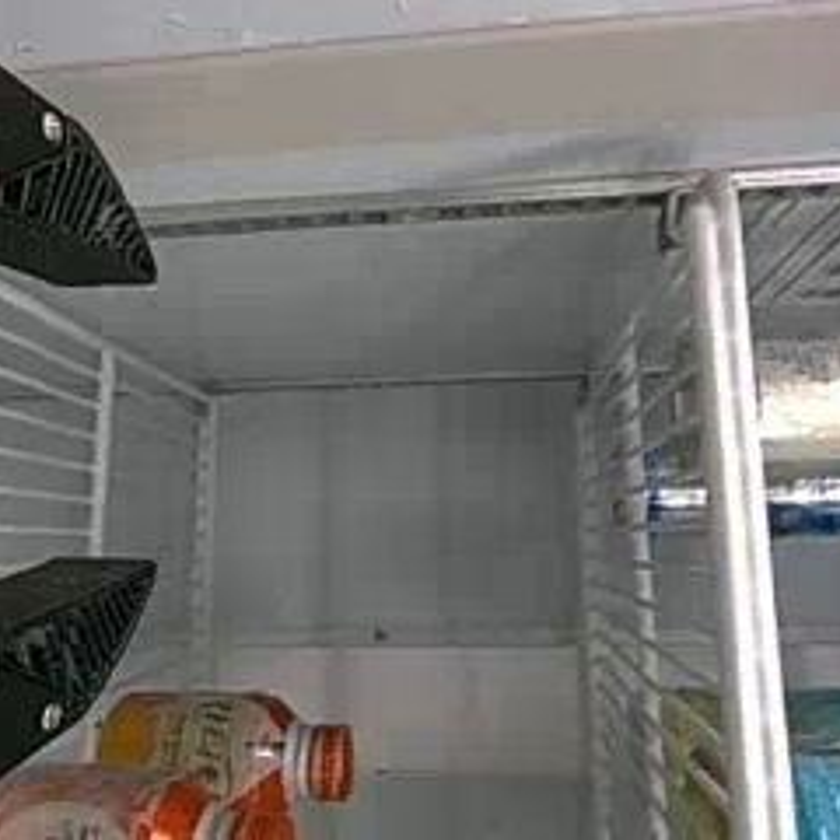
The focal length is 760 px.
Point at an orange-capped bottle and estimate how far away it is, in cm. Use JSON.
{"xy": [222, 740], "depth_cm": 38.0}
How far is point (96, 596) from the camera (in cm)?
14.3
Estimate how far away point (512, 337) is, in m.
0.445
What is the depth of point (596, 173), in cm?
25.8
